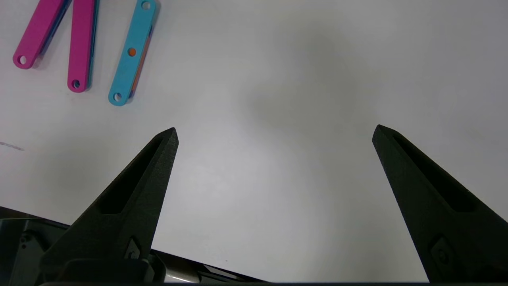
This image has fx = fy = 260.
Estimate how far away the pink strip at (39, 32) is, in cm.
26.0
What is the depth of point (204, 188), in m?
0.29
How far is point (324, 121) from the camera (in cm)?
28.7
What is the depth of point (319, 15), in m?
0.28
